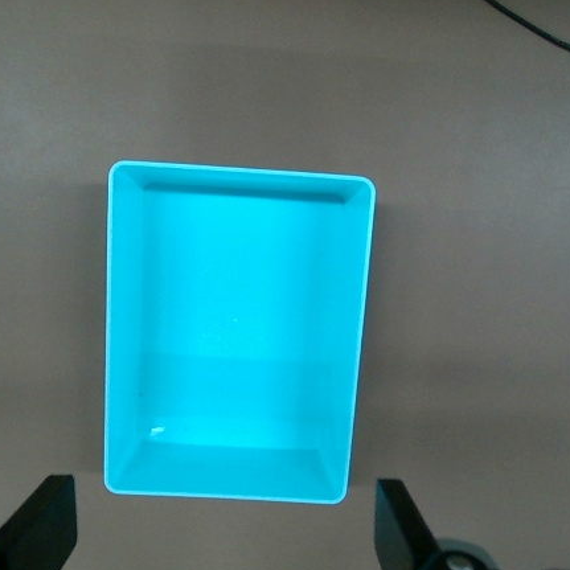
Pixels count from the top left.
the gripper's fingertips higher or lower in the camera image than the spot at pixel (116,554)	Higher.
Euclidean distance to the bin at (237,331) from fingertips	39.9 cm.
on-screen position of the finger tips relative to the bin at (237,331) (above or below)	Below.
